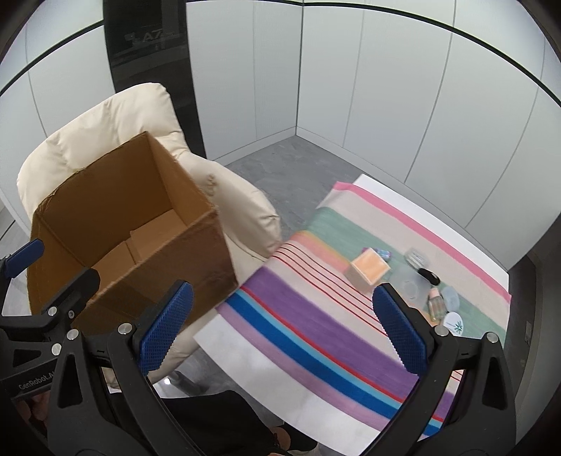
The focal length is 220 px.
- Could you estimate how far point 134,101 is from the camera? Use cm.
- 40 cm
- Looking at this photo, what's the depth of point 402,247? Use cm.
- 39 cm
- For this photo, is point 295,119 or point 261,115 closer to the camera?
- point 261,115
